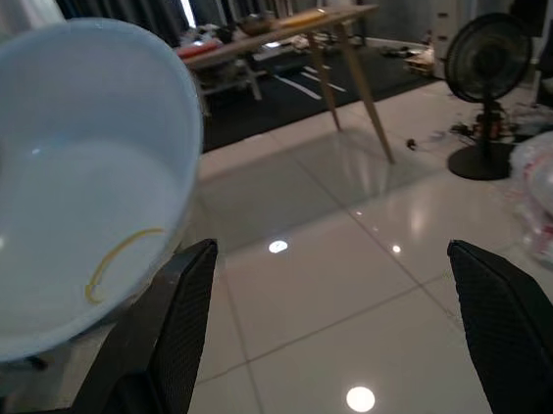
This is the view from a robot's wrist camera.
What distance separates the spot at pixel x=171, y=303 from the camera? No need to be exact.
8 centimeters
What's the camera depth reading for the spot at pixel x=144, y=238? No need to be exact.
18 centimeters
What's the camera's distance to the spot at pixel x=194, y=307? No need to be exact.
9 centimeters
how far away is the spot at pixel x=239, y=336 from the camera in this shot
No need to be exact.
116 centimeters
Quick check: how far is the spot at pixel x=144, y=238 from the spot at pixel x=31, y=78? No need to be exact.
10 centimeters
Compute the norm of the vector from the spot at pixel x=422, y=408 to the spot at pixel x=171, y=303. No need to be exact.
95 centimeters
